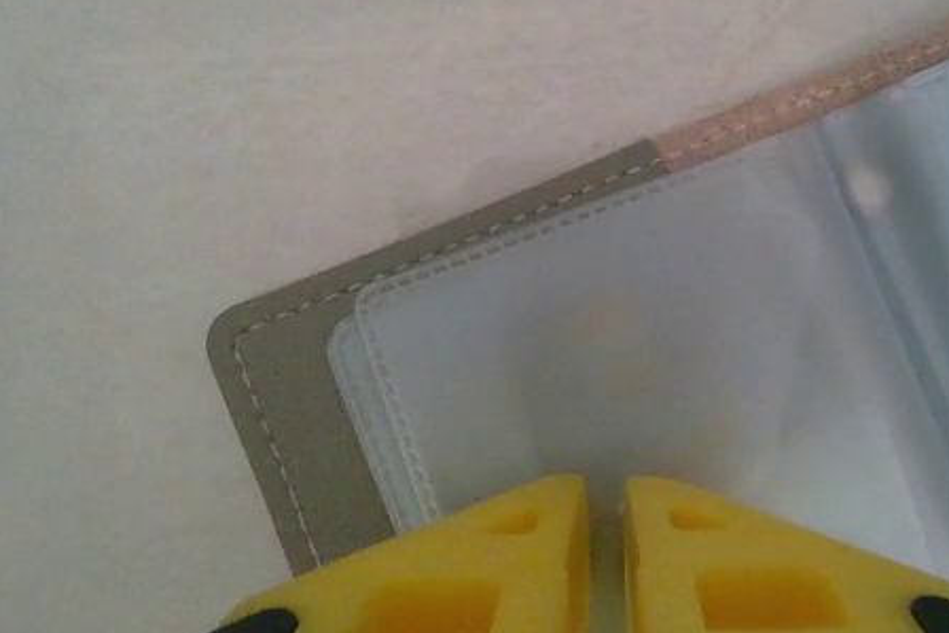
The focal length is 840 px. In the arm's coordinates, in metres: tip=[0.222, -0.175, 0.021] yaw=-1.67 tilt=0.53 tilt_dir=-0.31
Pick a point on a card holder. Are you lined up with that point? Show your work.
Card holder: pixel (289, 384)
Going straight down, the gripper lands at: (596, 501)
Offset right in the picture ≈ -0.037 m
Offset up in the picture ≈ 0.014 m
Picture right, in the arm's axes = (cos(yaw), sin(yaw)) = (cos(-1.67), sin(-1.67)) = (-0.099, -0.995)
Picture up, in the arm's axes = (-sin(yaw), cos(yaw)) = (0.995, -0.099)
Move = offset right × picture right + offset up × picture up = -0.037 × (-0.099, -0.995) + 0.014 × (0.995, -0.099) = (0.018, 0.035) m
Goal = tip + move = (0.222, -0.175) + (0.018, 0.035) = (0.240, -0.140) m
Length of the move = √(0.018² + 0.035²) = 0.039 m
Lined up (within 0.02 m)? 0.039 ≥ 0.02, so no
